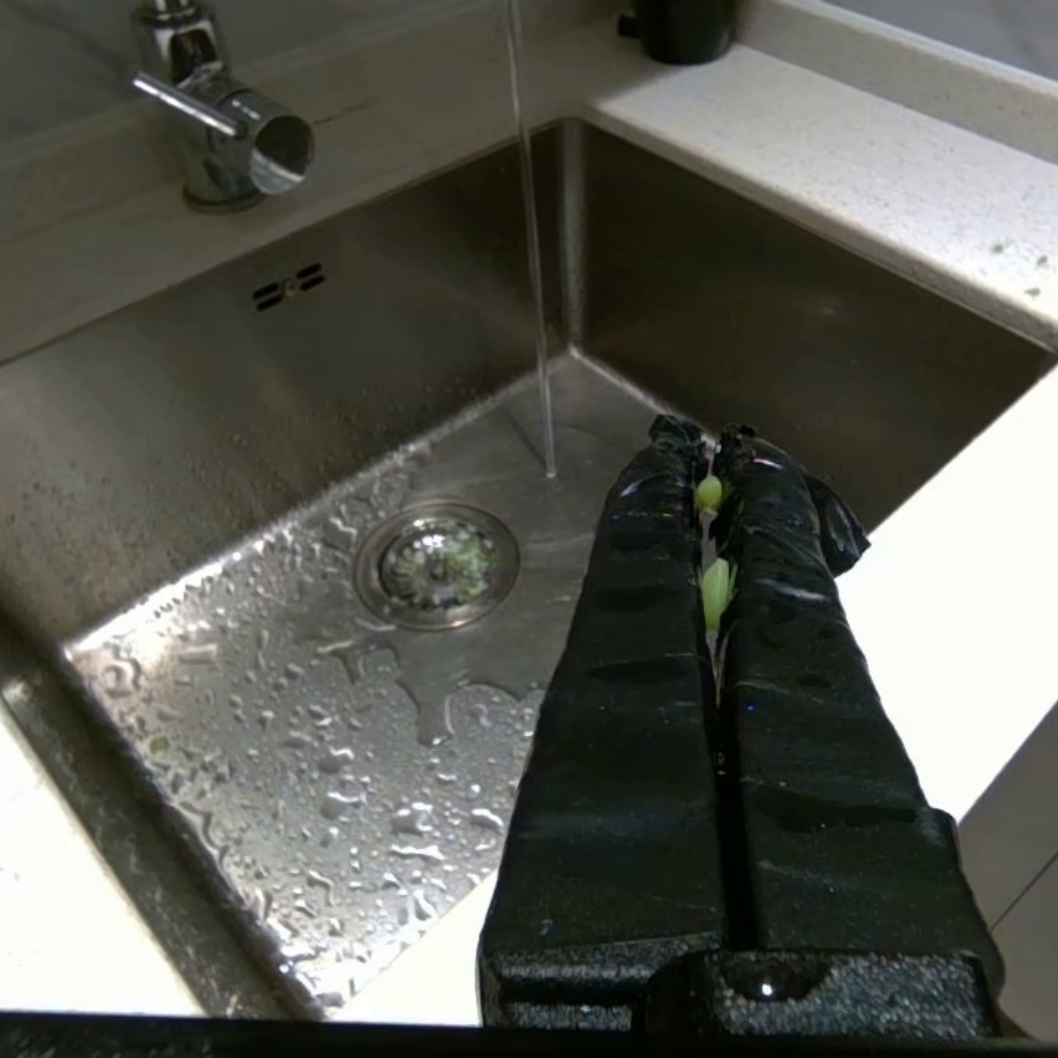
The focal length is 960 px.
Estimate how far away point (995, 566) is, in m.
0.405
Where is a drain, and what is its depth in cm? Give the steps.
Position in the image: (437, 560)
Opposite edges: (354, 566), (517, 566)
Size in pixels = 517 - 354 = 163 px
True size ≈ 11.7 cm
Depth = focal length × true size / size in pixels = 960 × 11.7 / 163 = 68.9 cm
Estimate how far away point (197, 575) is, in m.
0.671
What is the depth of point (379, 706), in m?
0.616
